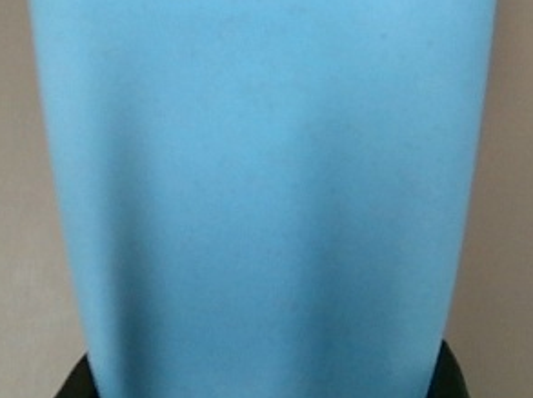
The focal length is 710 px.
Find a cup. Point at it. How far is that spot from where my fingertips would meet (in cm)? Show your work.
Where the fingertips would meet: at (272, 368), depth ≈ 16.4 cm
Cup: at (268, 186), depth ≈ 9.4 cm
Forward = object depth - fingertip depth = 9.4 - 16.4 = -7.0 cm
Right of the fingertips ≈ 0.4 cm
Down from the fingertips ≈ -5.1 cm
Straight-line distance = sqrt(forward^2 + right^2 + down^2) = sqrt((-7.0)^2 + 0.4^2 + (-5.1)^2) = 8.7 cm
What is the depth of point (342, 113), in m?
0.092
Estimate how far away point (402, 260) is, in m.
0.107
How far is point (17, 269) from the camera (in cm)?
49.4
